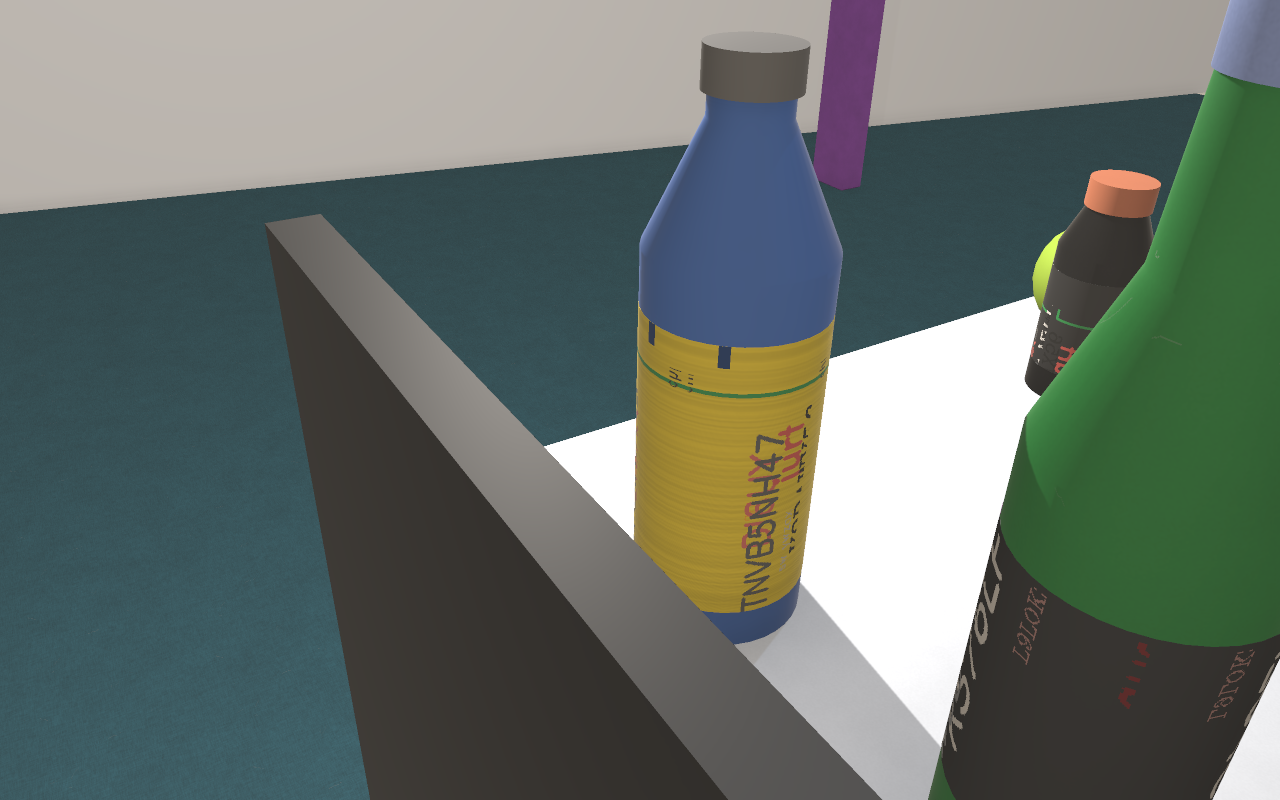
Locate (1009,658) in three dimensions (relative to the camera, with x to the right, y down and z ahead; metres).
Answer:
(0.081, 0.056, 0.215)

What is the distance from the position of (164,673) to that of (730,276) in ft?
4.980

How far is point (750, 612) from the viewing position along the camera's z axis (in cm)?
33.9

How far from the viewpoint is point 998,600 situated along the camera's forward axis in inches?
8.55

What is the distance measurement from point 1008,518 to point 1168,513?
38 mm

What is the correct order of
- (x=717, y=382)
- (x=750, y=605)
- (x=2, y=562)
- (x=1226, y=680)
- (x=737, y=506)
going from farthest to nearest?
(x=2, y=562)
(x=750, y=605)
(x=737, y=506)
(x=717, y=382)
(x=1226, y=680)

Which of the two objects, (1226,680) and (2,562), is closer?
(1226,680)

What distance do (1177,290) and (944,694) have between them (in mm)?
192

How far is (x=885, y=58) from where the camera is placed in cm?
420.0

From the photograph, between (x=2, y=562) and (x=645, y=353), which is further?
(x=2, y=562)

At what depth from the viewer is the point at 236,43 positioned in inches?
127.18

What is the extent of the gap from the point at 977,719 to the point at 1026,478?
0.213ft

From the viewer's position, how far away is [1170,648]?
7.43 inches

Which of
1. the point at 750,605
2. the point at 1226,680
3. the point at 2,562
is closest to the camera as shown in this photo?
the point at 1226,680

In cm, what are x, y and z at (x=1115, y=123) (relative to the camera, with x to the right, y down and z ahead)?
(214.8, -124.9, 445.4)

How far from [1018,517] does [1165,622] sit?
3.3cm

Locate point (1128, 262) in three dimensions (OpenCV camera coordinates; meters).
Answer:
(0.224, -0.063, 0.453)

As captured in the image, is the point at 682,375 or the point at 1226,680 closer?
the point at 1226,680

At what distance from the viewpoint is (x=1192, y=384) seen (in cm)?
17.4

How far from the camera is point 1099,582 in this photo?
19.0 centimetres

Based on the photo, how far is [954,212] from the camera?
11.110 feet

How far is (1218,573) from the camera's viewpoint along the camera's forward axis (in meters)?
0.178

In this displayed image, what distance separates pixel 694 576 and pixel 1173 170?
4193mm
